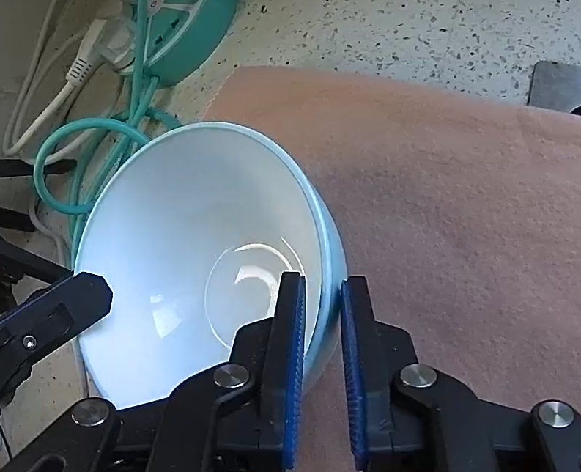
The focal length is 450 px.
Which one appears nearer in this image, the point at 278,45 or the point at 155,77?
the point at 278,45

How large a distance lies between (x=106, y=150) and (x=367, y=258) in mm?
251

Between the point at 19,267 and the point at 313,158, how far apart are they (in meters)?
0.23

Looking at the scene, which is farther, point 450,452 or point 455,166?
point 455,166

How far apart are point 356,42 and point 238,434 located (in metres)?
0.22

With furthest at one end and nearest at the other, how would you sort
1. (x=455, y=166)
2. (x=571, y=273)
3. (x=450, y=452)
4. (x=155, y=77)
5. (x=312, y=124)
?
(x=155, y=77), (x=312, y=124), (x=455, y=166), (x=571, y=273), (x=450, y=452)

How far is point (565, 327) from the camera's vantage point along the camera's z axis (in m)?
0.14

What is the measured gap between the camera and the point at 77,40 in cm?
35.6

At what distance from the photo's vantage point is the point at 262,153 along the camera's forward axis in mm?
146

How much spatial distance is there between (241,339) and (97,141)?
29.8 centimetres

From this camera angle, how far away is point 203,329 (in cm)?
18.0

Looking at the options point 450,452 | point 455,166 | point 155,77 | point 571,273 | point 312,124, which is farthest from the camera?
point 155,77

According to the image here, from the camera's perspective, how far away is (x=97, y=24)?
266mm

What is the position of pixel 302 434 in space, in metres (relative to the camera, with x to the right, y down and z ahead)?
(0.004, 0.085, 0.180)

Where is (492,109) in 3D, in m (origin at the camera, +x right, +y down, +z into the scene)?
(0.079, -0.048, 0.160)

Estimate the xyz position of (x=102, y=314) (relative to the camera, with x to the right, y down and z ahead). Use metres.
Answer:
(-0.074, 0.032, 0.167)

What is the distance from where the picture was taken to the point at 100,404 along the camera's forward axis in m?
0.08

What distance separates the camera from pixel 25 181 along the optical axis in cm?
36.8

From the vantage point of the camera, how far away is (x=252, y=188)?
15.9 cm

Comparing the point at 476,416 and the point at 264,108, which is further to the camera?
the point at 264,108

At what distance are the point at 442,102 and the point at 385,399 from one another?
13.1 cm

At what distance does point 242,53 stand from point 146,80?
7.4 centimetres

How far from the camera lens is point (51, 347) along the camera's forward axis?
0.15 meters
